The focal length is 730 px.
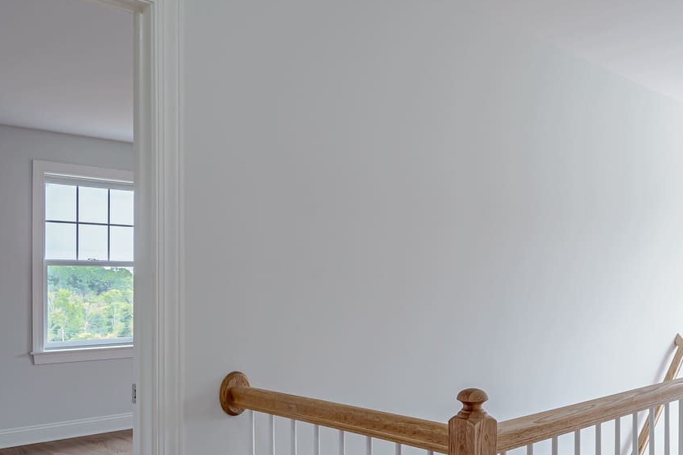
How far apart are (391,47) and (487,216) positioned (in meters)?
0.85

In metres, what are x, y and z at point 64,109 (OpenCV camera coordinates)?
(-1.82, -0.77, 5.32)

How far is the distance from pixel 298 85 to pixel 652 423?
5.25 feet

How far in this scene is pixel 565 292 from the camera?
3.63 meters

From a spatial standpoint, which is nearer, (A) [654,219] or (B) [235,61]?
(B) [235,61]

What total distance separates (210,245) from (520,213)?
5.54ft

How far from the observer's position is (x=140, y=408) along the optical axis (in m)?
2.12

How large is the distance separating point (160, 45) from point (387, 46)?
0.98 m

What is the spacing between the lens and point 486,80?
3.27 metres

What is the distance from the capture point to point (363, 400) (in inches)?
103

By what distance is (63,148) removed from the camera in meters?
6.22

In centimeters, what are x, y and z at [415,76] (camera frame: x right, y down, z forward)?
(31, -60, 295)

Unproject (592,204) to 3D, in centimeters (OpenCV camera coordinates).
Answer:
(139, -13, 386)

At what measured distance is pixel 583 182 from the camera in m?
3.81

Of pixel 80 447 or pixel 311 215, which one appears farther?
pixel 80 447

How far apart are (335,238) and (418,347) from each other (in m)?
0.60

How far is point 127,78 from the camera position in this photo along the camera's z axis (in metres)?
4.45

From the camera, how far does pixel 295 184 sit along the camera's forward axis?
2.48 m

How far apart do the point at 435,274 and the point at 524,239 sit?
0.68 meters

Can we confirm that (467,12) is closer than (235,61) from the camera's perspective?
No

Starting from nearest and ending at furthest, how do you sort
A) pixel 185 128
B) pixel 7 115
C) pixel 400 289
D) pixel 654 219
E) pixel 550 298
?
pixel 185 128 < pixel 400 289 < pixel 550 298 < pixel 654 219 < pixel 7 115

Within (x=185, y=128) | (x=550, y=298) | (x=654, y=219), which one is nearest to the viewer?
(x=185, y=128)

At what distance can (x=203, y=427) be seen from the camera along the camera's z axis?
2.17 metres
